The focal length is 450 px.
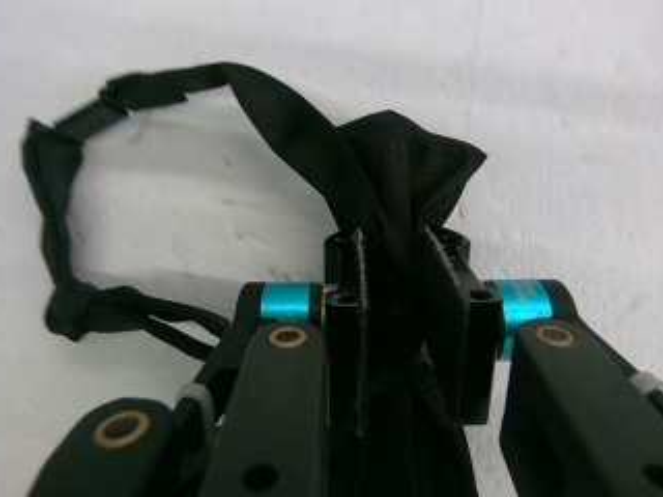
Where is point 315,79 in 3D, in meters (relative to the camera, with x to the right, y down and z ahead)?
(-0.004, -0.050, 0.132)

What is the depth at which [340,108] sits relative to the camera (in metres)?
0.131

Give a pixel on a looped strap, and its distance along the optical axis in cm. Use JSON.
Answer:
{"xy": [54, 187], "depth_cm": 12.6}

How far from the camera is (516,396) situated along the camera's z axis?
7.0 cm

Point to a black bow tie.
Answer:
(394, 195)

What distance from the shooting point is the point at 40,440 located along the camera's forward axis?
12.5cm

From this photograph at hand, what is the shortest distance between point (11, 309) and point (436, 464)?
122mm

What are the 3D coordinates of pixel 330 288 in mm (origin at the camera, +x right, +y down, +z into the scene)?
(0, 8, 86)

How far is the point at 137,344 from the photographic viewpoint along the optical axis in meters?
0.126

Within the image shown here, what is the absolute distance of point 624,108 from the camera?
0.127m

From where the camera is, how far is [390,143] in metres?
0.099

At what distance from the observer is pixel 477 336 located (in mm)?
75

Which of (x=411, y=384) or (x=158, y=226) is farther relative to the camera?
(x=158, y=226)

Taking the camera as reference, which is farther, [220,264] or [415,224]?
[220,264]

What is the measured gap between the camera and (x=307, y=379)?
0.060 metres

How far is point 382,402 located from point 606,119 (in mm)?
104

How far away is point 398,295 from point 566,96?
3.28 inches

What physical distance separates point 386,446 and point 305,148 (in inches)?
2.57
